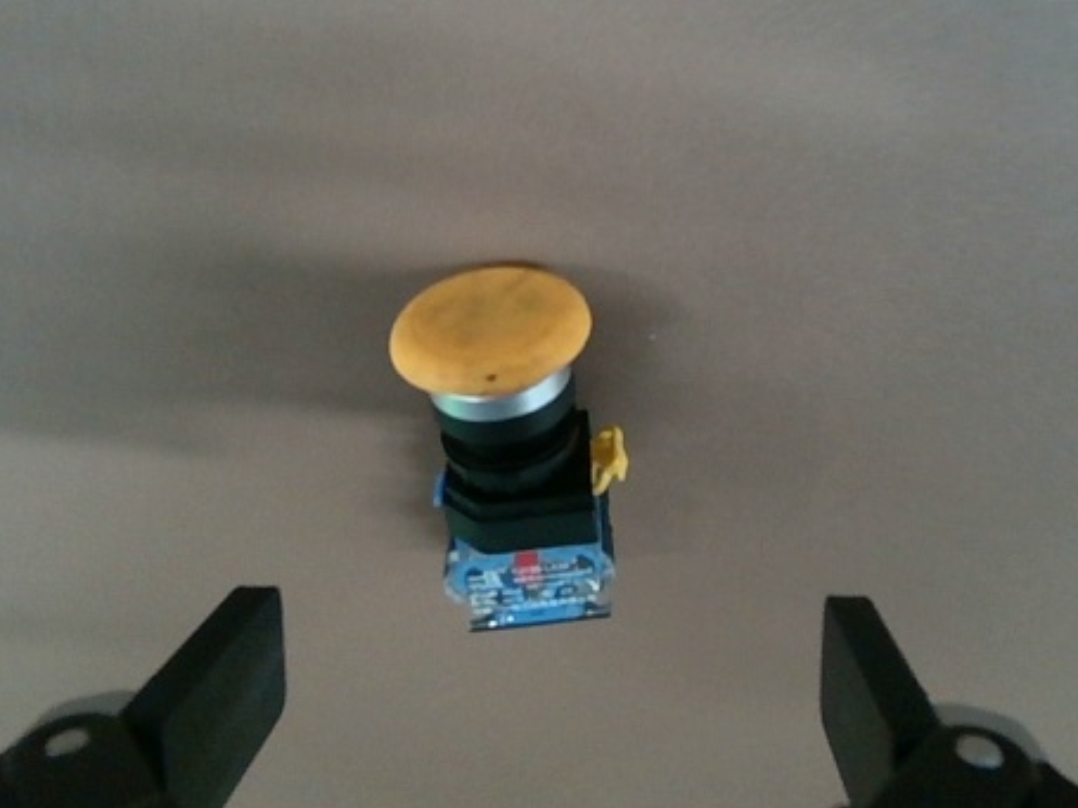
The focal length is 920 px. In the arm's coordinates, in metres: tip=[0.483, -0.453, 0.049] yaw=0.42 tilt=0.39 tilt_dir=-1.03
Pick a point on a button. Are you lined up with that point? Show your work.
Button: pixel (515, 444)
Where the gripper would land: (554, 539)
Offset right in the image ≈ -0.006 m
Offset up in the image ≈ 0.026 m
Image right, in the arm's axes = (cos(yaw), sin(yaw)) = (cos(0.42), sin(0.42)) = (0.913, 0.408)
Image up, in the arm's axes = (-sin(yaw), cos(yaw)) = (-0.408, 0.913)
Move = offset right × image right + offset up × image up = -0.006 × (0.913, 0.408) + 0.026 × (-0.408, 0.913) = (-0.016, 0.021) m
Target = tip + move = (0.483, -0.453) + (-0.016, 0.021) = (0.467, -0.432) m
Length of the move = √((-0.016)² + 0.021²) = 0.026 m
Lined up (within 0.02 m)? 0.026 ≥ 0.02, so no
